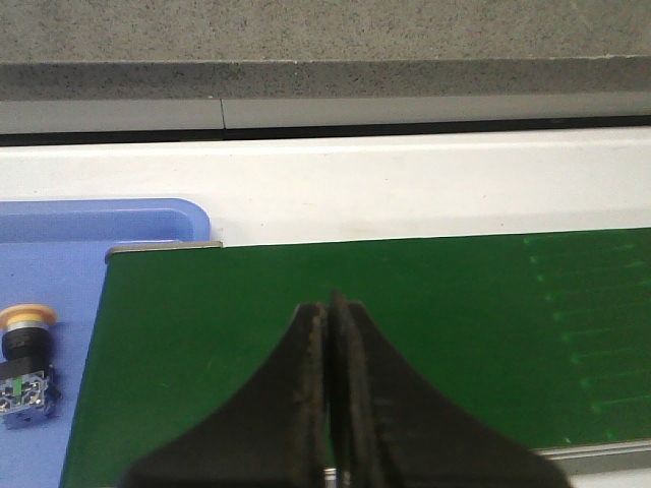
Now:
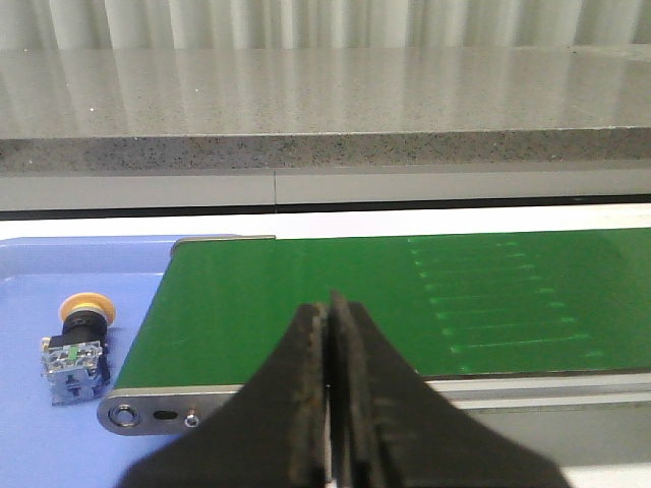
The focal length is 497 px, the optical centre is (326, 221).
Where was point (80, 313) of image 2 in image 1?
[19, 332]
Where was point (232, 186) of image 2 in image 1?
[171, 112]
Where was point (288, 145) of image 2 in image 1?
[234, 74]
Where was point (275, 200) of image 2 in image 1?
[223, 124]
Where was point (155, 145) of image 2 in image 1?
[70, 73]
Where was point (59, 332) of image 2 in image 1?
[0, 330]
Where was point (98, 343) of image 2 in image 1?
[42, 373]
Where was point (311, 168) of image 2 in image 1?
[263, 97]
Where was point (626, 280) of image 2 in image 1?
[579, 315]
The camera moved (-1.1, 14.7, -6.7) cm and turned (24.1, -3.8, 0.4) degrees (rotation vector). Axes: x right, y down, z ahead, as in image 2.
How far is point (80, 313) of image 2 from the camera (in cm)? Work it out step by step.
Same point in image 1: (19, 332)
Lens distortion: small
With the camera's turn undone = (19, 332) rotated by (-24.1, 3.8, -0.4) degrees = (6, 582)
Parallax in y = 582 − 313 = 269 px
Pixels from centre = 582 − 221 = 361 px
Depth = (focal length × move down − pixels from centre × move ahead) / parallax = (497 × 14.7 − 361 × (-6.7)) / 269 = (7305.9 − (-2418.7)) / 269 = 9724.6 / 269 = 36.2 cm
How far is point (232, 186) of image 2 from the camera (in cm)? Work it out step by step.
Same point in image 1: (171, 112)
Lens distortion: small
With the camera's turn undone = (171, 112) rotated by (-24.1, 3.8, -0.4) degrees = (207, 325)
Parallax in y = 325 − 186 = 139 px
Pixels from centre = 325 − 221 = 104 px
Depth = (focal length × move down − pixels from centre × move ahead) / parallax = (497 × 14.7 − 104 × (-6.7)) / 139 = (7305.9 − (-696.8)) / 139 = 8002.7 / 139 = 57.6 cm
